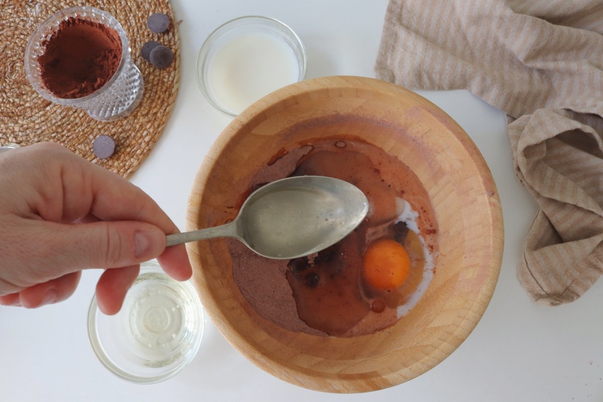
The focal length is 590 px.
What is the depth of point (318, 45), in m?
0.47
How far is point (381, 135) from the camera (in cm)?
42.0
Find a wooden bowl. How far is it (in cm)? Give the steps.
Location: (447, 197)
Edge pixels: (307, 81), (404, 380)
Span in pixels = √((404 − 307)² + (380 − 81)²) = 314 px
True span ≈ 20.6 cm
Distance from the camera = focal length × true span / span in pixels = 590 × 20.6 / 314 = 38.7 cm
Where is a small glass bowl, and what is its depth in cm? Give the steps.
Location: (149, 328)
Edge pixels: (106, 367), (193, 287)
Span in pixels = √((193 − 106)² + (367 − 287)²) = 118 px
True span ≈ 9.0 cm
Distance from the camera = focal length × true span / span in pixels = 590 × 9.0 / 118 = 45.0 cm
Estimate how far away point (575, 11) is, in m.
0.45
